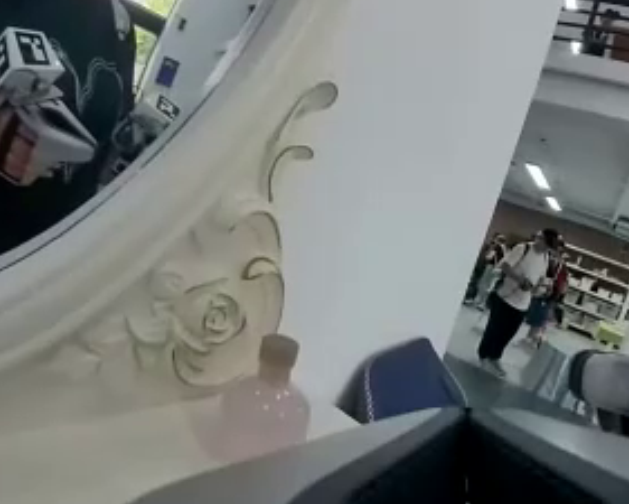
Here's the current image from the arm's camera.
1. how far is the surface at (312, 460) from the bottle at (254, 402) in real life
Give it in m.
0.223 m.
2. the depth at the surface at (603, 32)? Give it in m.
1.948 m.
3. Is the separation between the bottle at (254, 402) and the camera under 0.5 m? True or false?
True.
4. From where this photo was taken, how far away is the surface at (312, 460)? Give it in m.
0.080 m.
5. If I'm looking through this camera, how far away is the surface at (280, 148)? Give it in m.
0.303 m.
